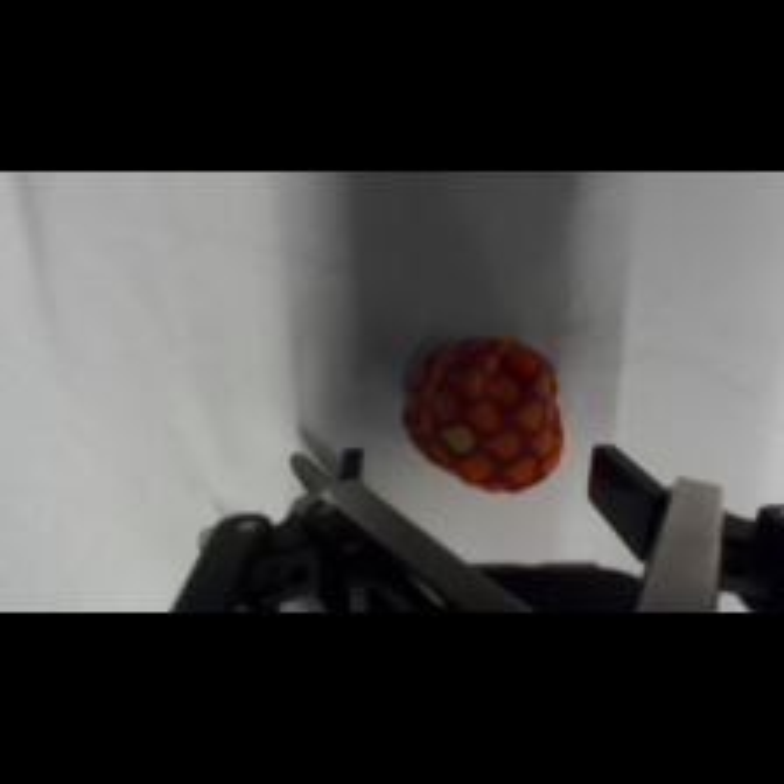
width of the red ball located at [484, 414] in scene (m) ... 0.061
